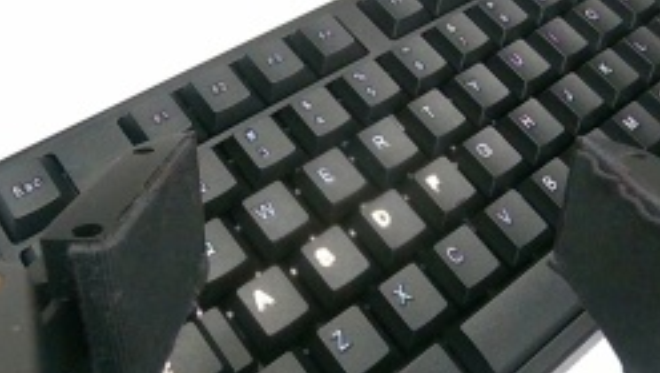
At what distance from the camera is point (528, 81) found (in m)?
0.178

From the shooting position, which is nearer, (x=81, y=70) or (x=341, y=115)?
(x=341, y=115)

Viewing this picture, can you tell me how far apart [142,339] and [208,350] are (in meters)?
0.049

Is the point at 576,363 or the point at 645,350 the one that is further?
the point at 576,363

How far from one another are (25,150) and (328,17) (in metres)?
0.095

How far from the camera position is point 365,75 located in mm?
172

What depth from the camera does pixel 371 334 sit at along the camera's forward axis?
0.439 ft

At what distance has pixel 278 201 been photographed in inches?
5.85

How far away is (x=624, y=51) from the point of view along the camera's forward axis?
192 millimetres

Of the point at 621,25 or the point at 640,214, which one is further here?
the point at 621,25

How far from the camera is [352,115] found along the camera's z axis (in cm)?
17.0

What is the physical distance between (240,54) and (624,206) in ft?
0.396

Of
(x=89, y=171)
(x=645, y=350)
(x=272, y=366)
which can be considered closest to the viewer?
(x=645, y=350)

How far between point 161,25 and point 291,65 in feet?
0.200

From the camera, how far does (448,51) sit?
18.4 centimetres

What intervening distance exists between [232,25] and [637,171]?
0.153 m

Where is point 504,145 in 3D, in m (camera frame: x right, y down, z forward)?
(0.050, -0.012, 0.165)

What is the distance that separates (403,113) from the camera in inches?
6.66

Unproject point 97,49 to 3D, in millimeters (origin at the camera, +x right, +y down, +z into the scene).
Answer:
(-77, -45, 197)

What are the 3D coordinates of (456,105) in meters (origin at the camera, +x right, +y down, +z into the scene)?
(0.038, -0.024, 0.176)

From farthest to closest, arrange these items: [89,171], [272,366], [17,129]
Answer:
[17,129] > [89,171] > [272,366]

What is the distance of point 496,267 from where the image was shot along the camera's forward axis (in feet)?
0.479

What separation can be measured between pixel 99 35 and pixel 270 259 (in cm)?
10.8
